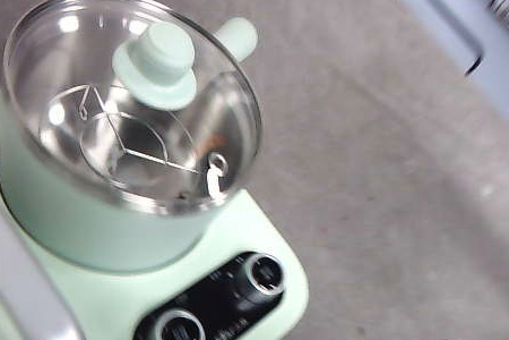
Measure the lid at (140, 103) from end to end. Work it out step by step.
True span ≈ 15.1 cm
Opposite edges: (4, 75), (260, 128)
Span in pixels = √((260 − 4)² + (128 − 75)²) = 261 px
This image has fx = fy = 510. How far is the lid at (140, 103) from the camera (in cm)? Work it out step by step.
Depth = focal length × true span ÷ span in pixels = 510 × 15.1 ÷ 261 = 29.5 cm
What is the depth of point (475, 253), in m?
0.618
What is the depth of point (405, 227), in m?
0.583
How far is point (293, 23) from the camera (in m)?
0.668
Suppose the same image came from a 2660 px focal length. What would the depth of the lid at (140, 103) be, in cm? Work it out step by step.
Depth = focal length × true span ÷ span in pixels = 2660 × 15.1 ÷ 261 = 153.9 cm
